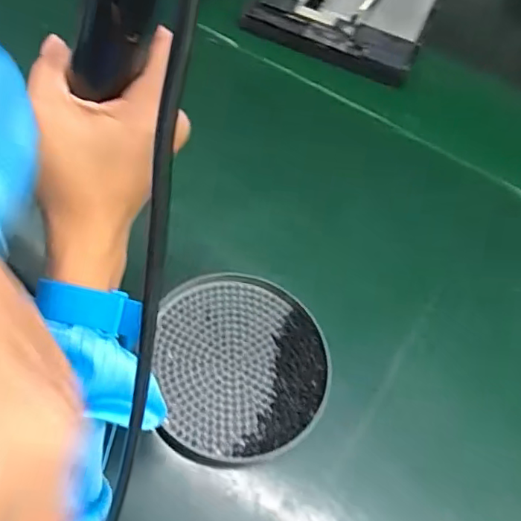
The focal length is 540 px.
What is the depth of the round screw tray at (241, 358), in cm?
33.2
